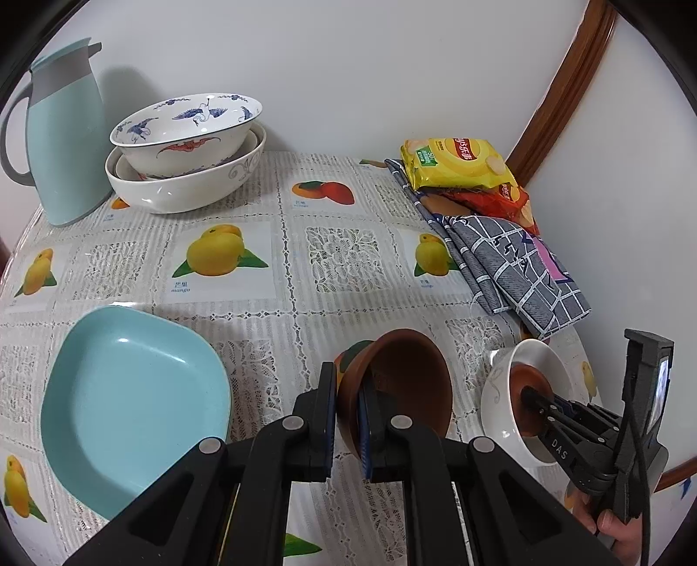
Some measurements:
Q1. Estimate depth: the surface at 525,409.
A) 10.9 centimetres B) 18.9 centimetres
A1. B

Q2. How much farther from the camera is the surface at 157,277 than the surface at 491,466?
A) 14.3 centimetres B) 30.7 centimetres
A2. A

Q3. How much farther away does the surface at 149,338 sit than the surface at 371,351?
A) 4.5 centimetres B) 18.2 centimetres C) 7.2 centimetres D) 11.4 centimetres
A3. A

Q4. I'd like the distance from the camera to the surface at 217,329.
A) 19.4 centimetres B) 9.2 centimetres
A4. A

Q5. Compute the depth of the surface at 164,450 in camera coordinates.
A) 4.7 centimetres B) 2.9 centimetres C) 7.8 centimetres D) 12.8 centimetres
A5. D

